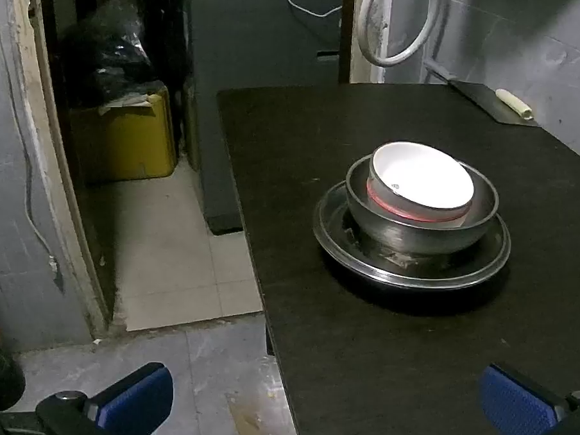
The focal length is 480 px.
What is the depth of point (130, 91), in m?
1.620
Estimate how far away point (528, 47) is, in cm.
68.9
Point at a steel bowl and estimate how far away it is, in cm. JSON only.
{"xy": [398, 233], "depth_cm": 35.6}
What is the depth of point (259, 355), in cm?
126.1
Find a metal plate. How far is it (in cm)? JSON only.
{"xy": [458, 271], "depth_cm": 36.2}
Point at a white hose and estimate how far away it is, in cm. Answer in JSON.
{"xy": [376, 59], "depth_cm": 90.4}
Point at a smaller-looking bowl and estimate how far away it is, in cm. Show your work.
Position in the image: (416, 181)
Opposite edges: (370, 169), (473, 197)
Apparent size = √((473 − 370)² + (197 − 169)²) = 107 px
Real size ≈ 8.6 cm
Depth = focal length × real size / apparent size = 480 × 8.6 / 107 = 38.6 cm
